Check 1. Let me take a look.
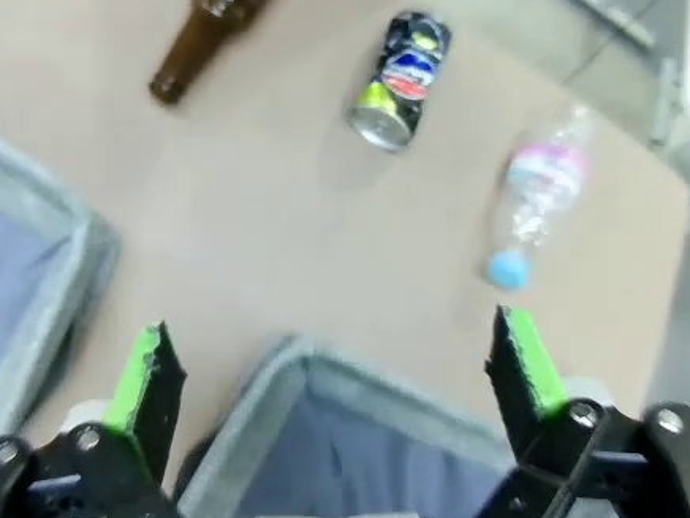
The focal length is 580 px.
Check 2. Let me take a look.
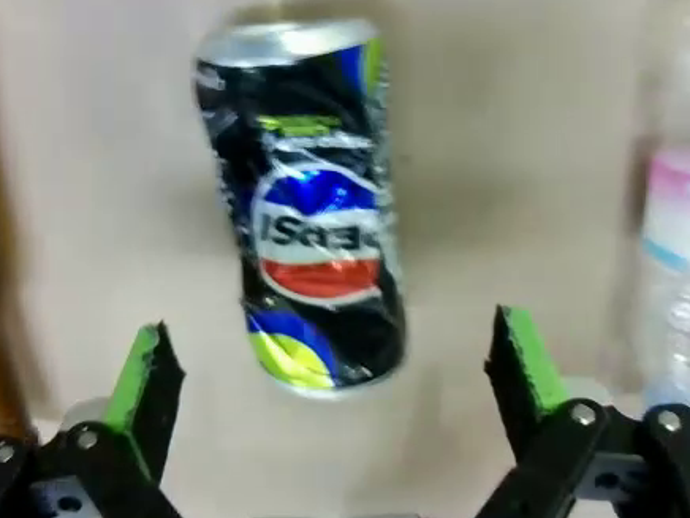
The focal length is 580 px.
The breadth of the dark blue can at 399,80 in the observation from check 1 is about 4.4cm.
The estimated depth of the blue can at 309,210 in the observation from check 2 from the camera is 15.7cm.
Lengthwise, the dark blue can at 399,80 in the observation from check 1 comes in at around 11.2cm.
